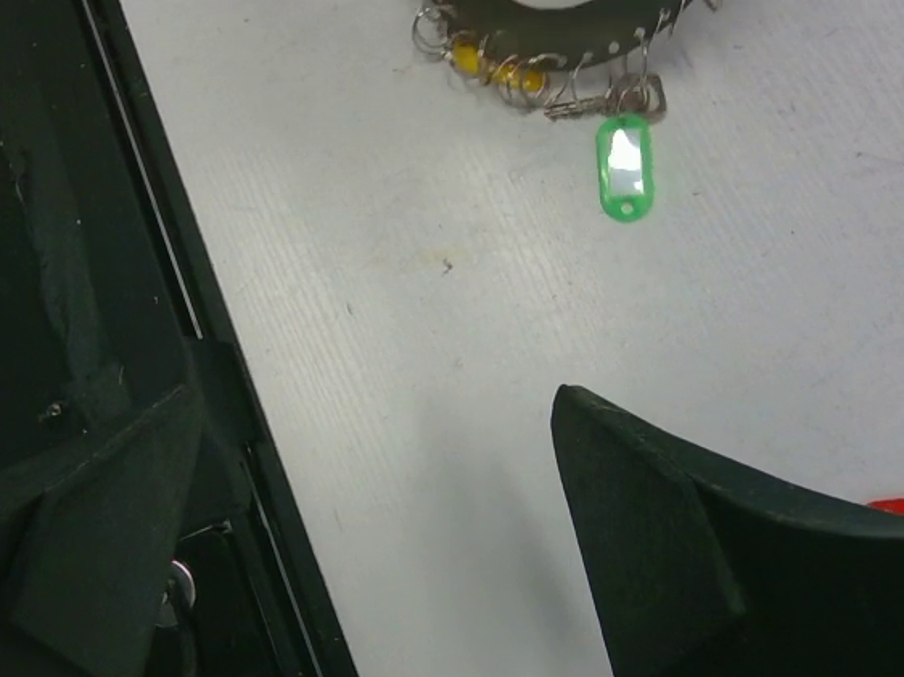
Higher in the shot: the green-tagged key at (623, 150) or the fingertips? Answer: the green-tagged key at (623, 150)
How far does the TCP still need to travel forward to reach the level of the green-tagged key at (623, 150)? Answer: 16.3 cm
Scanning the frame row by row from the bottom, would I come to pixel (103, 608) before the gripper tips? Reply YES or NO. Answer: YES
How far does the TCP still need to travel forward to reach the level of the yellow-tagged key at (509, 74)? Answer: 19.8 cm
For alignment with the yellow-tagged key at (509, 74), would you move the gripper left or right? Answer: right
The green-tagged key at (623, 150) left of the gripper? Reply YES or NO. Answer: NO
